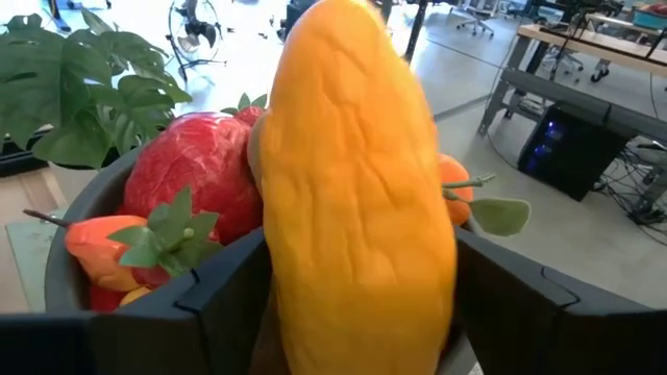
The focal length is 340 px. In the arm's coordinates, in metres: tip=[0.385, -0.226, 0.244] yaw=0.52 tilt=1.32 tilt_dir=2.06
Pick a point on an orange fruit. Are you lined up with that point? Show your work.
Orange fruit: pixel (354, 208)
Where the gripper would land if it went straight down: (364, 243)
Gap right in the image ≈ -0.009 m
Gap up in the image ≈ -0.017 m (measured in the arm's xy plane; from this camera angle, the point appears above the landing spot)
Image right, in the arm's axes = (cos(yaw), sin(yaw)) = (cos(0.52), sin(0.52)) = (0.868, 0.497)
Image up, in the arm's axes = (-sin(yaw), cos(yaw)) = (-0.497, 0.868)
Move = gap right · image right + gap up · image up = -0.009 · (0.868, 0.497) + (-0.017) · (-0.497, 0.868) = (0.001, -0.019) m
New position = tip + move = (0.385, -0.226) + (0.001, -0.019) = (0.386, -0.245) m
Length of the move = √(0.001² + (-0.019)²) = 0.019 m
Lined up (within 0.02 m)? 0.019 < 0.02, so yes
